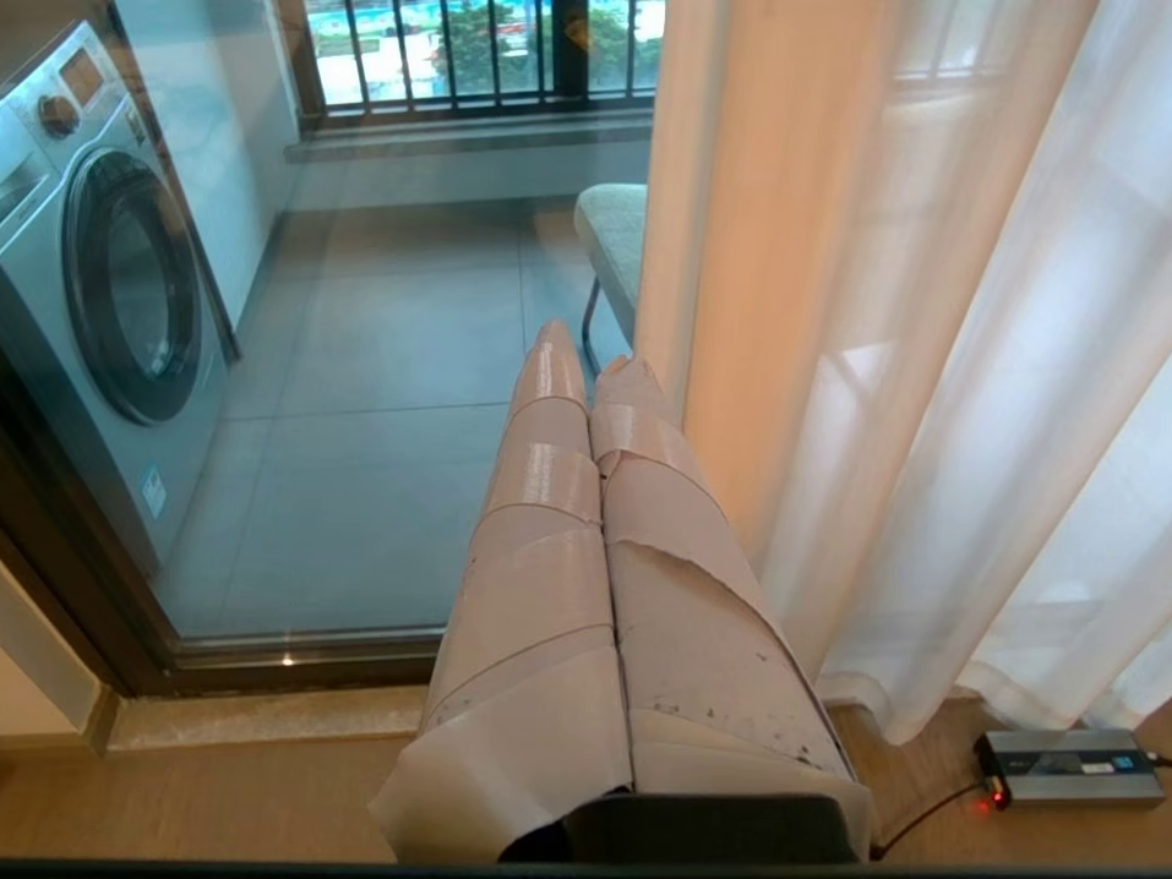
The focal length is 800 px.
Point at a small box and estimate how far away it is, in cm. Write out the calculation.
Pixel: (1068, 766)
Endpoints: (1067, 730), (1070, 802)
Size in the image = sqrt((1070 - 1067)^2 + (802 - 730)^2) = 72 px
Real size: about 10.3 cm
Depth = focal length * real size / size in the image = 800 * 10.3 / 72 = 114.4 cm
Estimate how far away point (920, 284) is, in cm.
62.4
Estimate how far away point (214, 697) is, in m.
1.329
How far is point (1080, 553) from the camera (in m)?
0.983
